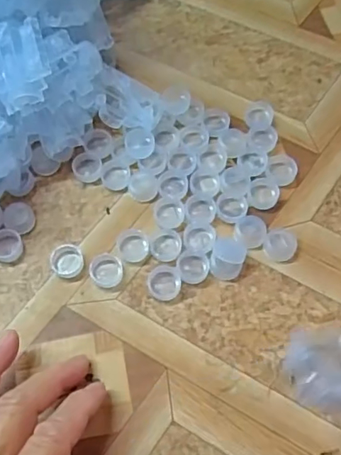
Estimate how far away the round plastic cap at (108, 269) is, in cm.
32.1
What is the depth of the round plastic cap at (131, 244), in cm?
32.8
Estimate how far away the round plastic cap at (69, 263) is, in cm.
32.4
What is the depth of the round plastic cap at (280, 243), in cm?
32.3
